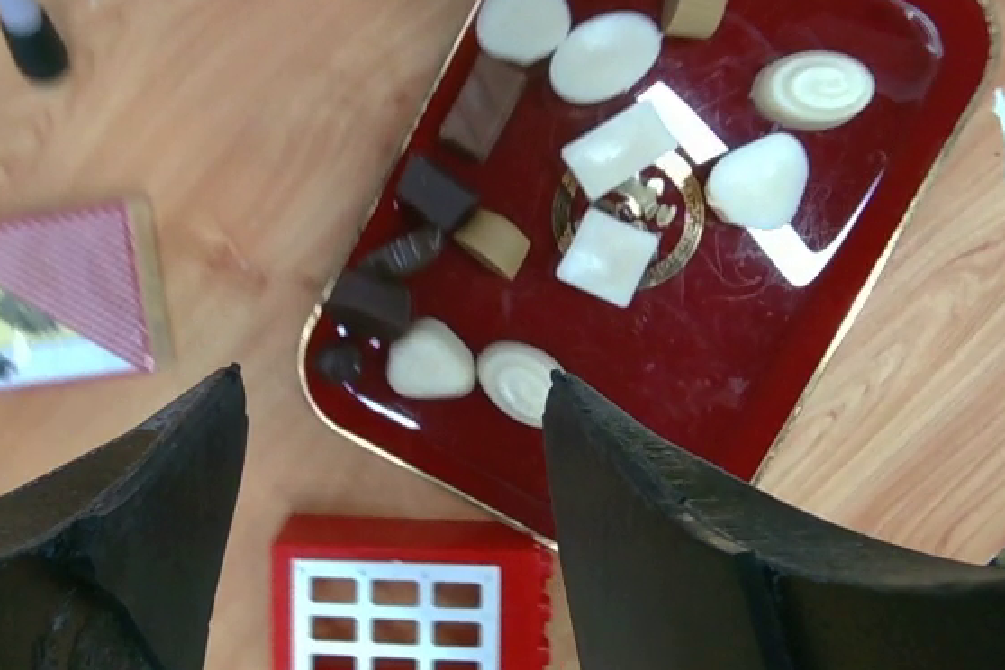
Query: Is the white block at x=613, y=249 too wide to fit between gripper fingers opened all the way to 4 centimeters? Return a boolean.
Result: false
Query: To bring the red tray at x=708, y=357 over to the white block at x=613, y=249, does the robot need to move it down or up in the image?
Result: up
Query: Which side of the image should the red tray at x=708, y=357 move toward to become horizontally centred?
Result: left
